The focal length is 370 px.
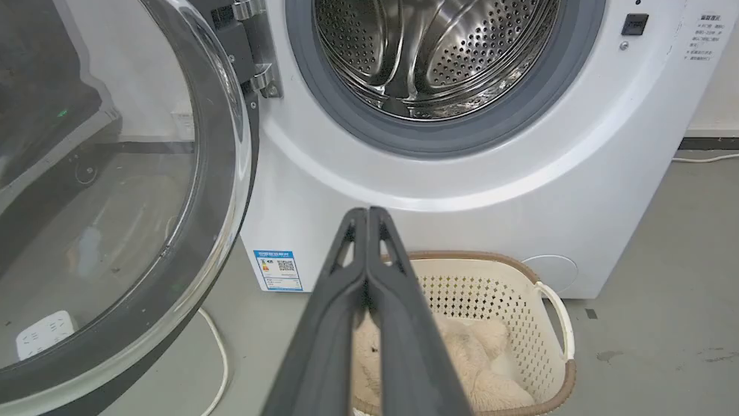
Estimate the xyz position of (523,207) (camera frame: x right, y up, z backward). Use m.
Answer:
(0.217, 0.000, -0.510)

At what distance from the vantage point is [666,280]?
2.255ft

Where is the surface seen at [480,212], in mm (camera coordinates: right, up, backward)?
(160, -7, -524)

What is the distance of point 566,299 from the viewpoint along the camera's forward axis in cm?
67.7

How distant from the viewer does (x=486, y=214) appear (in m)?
0.53

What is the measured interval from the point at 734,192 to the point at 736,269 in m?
0.29

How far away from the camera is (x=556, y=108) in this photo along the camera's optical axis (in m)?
0.43

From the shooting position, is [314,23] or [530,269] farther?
[530,269]

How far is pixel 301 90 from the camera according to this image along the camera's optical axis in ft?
1.48

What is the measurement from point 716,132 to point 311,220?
1.15 metres

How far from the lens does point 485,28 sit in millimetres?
703

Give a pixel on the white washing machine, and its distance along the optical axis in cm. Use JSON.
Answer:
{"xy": [468, 183], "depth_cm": 51.2}

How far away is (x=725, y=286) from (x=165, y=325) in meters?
0.93

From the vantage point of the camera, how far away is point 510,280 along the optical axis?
0.56 metres

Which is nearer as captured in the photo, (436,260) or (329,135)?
(329,135)

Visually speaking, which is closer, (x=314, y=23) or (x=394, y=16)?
(x=314, y=23)

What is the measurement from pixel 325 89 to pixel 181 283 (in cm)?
27.0

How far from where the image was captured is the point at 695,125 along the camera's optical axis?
3.108ft

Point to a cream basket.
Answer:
(558, 326)
